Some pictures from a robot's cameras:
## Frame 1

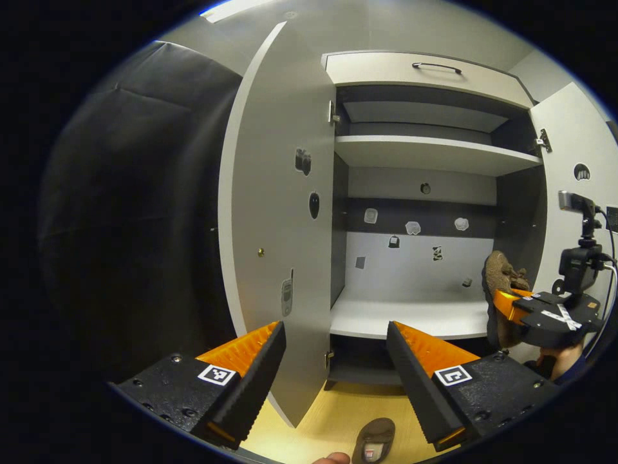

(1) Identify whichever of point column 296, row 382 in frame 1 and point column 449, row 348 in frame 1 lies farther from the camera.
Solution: point column 296, row 382 in frame 1
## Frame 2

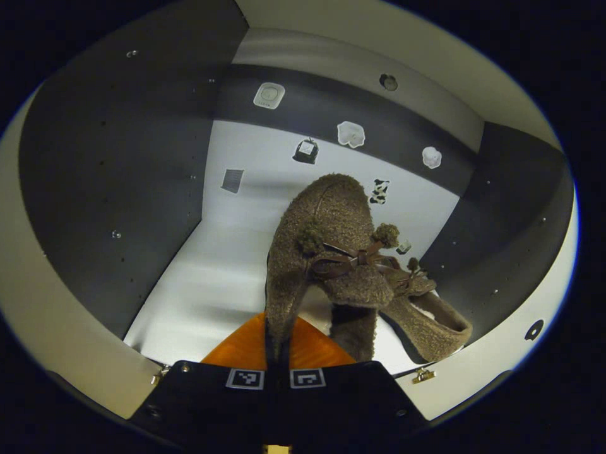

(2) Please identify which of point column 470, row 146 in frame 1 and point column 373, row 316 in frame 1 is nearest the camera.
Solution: point column 470, row 146 in frame 1
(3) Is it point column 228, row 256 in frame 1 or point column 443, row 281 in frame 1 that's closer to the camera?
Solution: point column 228, row 256 in frame 1
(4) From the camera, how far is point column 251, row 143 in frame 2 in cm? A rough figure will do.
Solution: 27 cm
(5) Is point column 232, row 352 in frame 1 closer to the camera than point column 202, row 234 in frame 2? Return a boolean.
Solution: true
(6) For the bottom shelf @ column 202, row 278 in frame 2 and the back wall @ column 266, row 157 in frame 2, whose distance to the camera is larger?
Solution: the back wall
